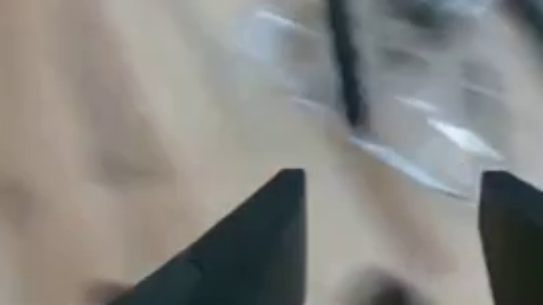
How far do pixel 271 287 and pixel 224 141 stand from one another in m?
0.28

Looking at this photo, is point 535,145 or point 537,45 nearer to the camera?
point 535,145

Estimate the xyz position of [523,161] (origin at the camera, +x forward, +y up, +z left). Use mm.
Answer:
(416, -6, -163)

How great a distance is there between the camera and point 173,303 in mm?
65

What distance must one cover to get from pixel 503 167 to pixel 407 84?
0.08 meters

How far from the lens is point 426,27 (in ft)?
1.45

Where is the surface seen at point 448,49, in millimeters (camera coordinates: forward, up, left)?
(457, 73, -127)

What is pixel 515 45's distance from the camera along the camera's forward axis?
489 mm

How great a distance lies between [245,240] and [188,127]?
10.65 inches

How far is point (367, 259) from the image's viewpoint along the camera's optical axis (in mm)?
334

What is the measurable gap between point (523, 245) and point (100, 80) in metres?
0.29

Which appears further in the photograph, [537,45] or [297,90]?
[537,45]

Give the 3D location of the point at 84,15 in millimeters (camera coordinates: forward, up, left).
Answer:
(366, 76, 102)

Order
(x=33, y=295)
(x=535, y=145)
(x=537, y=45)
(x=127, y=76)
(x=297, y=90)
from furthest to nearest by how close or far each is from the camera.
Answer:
(x=537, y=45), (x=535, y=145), (x=297, y=90), (x=127, y=76), (x=33, y=295)

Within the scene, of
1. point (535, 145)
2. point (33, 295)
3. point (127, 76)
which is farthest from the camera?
point (535, 145)

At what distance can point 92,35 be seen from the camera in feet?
1.18

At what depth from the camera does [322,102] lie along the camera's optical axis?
1.266 ft

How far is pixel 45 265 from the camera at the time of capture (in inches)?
11.11

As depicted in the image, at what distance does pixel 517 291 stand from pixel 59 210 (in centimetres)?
24.3

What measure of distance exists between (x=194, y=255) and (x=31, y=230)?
231mm

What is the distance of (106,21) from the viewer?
369 millimetres

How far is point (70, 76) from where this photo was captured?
1.112ft

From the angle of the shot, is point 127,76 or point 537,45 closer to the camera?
point 127,76
